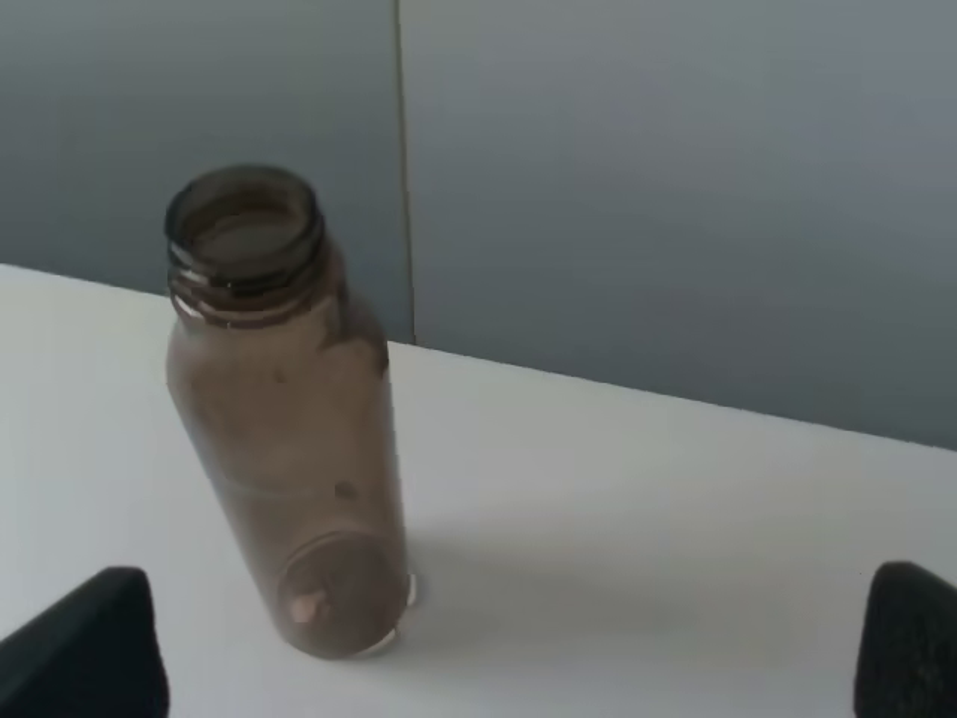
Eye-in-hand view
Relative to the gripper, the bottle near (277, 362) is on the left.
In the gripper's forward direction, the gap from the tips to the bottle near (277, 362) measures 14.1 cm.
